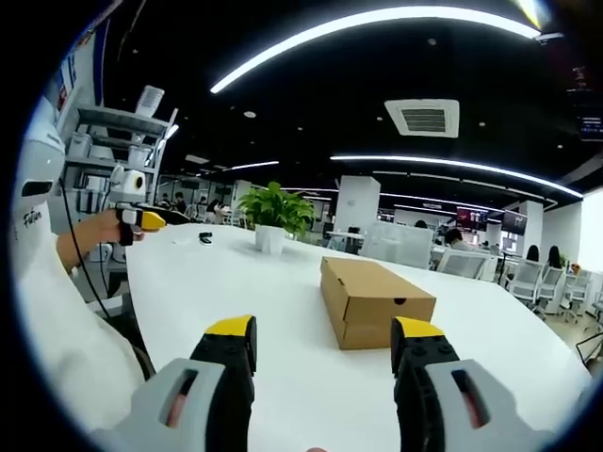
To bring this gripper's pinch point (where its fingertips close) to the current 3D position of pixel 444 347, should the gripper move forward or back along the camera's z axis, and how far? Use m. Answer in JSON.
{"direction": "back", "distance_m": 0.063}

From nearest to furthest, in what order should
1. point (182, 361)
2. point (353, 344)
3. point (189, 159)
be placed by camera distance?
point (182, 361), point (353, 344), point (189, 159)

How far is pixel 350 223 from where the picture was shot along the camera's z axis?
511.8 centimetres

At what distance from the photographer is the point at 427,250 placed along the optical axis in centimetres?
108.1

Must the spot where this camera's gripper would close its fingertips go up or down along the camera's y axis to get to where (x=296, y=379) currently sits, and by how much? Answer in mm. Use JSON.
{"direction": "down", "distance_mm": 124}

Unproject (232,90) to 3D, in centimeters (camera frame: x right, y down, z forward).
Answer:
(-125.4, -207.1, 221.5)

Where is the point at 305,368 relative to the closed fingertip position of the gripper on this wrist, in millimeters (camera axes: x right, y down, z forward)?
(-25, 124, 83)

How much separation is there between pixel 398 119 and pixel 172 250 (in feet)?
9.334

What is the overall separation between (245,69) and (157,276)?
243.8 cm

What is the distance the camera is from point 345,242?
448.5 centimetres

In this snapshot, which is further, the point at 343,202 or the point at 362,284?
the point at 343,202

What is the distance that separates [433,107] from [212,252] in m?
2.619

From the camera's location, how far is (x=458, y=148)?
2.607m

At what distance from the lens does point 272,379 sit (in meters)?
0.179

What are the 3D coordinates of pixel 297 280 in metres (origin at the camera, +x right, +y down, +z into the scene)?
(-0.058, 0.152, 0.585)

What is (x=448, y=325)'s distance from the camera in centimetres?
34.3

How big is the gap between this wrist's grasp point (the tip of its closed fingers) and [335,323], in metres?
0.216

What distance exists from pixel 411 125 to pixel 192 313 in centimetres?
306.2

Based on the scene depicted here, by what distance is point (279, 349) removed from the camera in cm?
24.3

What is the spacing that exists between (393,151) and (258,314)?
157.24 inches

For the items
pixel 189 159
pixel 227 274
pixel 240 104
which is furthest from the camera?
pixel 189 159

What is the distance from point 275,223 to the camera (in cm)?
87.9

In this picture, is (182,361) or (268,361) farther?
(268,361)

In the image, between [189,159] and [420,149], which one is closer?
[420,149]

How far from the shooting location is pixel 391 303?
26.3cm

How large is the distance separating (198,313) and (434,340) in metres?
0.352

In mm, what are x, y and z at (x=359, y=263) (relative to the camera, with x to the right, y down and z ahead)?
(113, 88, 511)
